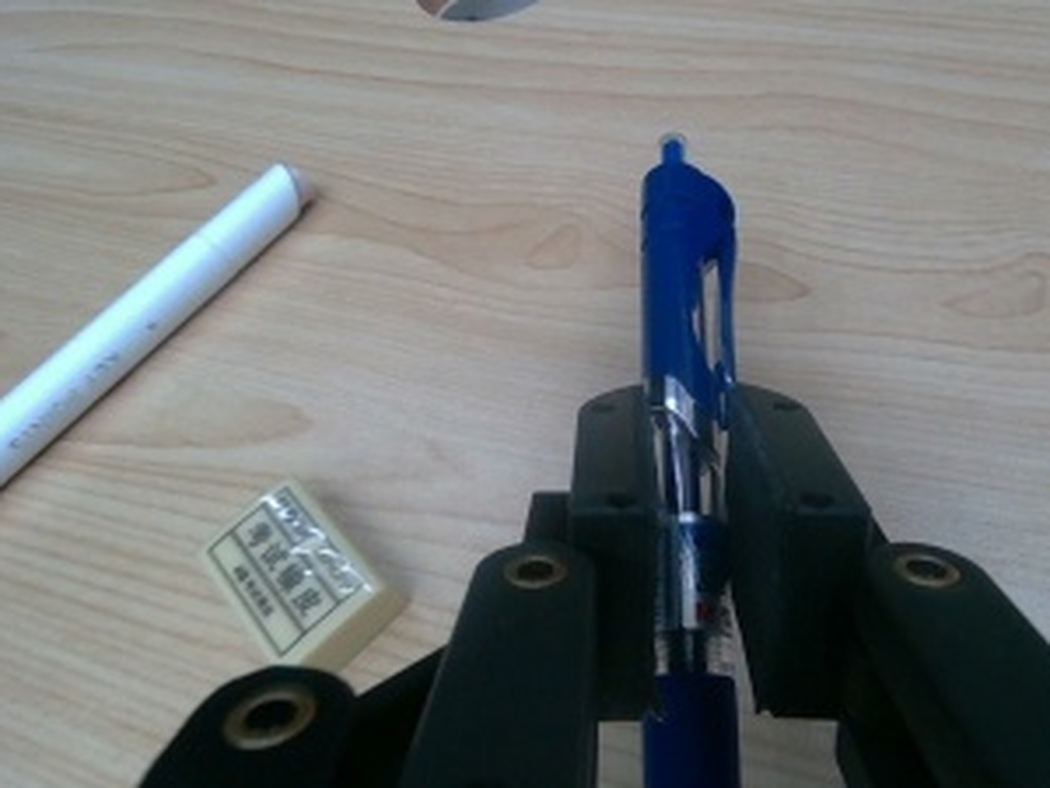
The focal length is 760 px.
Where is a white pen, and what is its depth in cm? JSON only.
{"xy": [82, 379], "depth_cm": 16.7}
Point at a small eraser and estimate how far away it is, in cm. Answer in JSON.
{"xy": [302, 576], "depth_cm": 13.2}
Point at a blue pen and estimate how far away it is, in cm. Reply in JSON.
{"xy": [687, 316], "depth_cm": 11.0}
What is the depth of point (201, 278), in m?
0.18
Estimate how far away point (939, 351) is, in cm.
15.2
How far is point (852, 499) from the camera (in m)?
0.08
